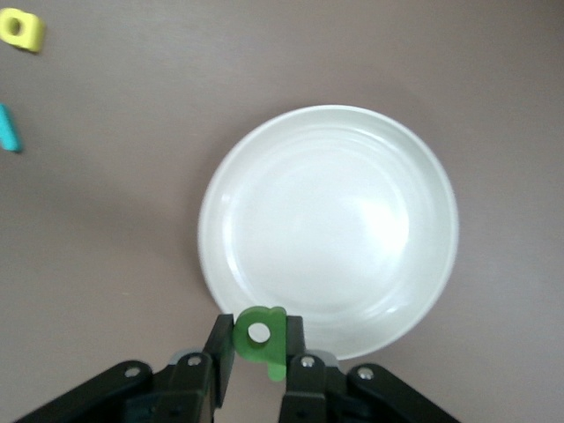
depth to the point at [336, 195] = 10.8 in
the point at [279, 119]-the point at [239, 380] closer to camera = the point at [279, 119]
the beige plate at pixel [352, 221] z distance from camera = 11.0 in
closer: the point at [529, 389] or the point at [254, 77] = the point at [254, 77]
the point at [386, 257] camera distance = 11.2 in
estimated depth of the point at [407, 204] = 10.9 in
